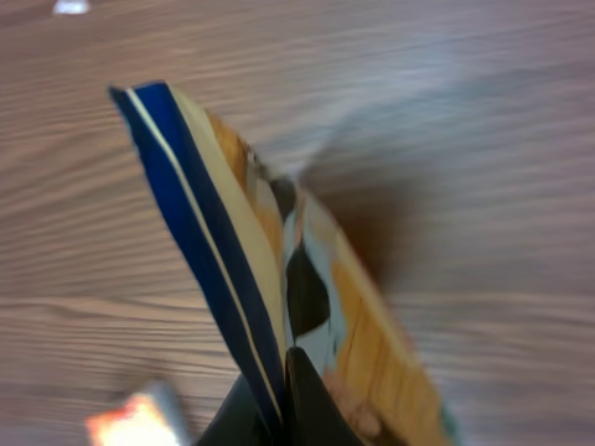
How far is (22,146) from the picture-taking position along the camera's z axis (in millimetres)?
288

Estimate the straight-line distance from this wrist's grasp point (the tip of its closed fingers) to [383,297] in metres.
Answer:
0.16

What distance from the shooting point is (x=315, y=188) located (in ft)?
0.80

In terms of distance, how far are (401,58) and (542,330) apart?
170 mm

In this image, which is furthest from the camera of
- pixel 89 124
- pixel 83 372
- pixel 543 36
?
pixel 83 372

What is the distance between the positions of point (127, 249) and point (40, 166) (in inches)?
3.65

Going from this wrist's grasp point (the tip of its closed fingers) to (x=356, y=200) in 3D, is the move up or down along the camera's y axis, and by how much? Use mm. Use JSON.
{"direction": "up", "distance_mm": 48}

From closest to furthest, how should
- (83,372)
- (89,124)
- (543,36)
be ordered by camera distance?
1. (543,36)
2. (89,124)
3. (83,372)

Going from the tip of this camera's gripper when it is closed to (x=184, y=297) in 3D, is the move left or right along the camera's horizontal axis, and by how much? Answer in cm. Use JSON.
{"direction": "left", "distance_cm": 7.4}

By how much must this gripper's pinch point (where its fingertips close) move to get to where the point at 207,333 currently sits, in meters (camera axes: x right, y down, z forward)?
(-0.057, 0.042, 0.179)

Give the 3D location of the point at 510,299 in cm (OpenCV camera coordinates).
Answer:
(11.9, 4.3, 23.0)

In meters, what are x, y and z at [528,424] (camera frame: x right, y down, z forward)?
(0.133, 0.116, 0.236)

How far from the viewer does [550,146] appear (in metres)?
0.22

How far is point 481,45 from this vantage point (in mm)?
217

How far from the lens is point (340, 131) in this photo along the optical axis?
238 millimetres

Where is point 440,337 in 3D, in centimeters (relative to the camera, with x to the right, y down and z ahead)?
(8.4, 6.8, 24.1)

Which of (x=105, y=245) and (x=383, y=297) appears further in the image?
(x=105, y=245)

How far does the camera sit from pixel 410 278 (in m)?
0.24

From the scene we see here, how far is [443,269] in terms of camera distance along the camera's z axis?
23.5cm

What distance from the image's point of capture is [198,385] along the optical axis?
11.03 inches

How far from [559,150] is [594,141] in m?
0.02

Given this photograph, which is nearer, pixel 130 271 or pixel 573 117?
pixel 573 117

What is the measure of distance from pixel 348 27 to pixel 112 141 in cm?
17.2

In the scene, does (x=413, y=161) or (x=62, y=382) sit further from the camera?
(x=62, y=382)

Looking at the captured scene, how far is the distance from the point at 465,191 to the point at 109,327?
0.850 ft

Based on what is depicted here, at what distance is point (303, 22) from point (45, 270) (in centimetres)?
25.7

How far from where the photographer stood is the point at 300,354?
8.6 centimetres
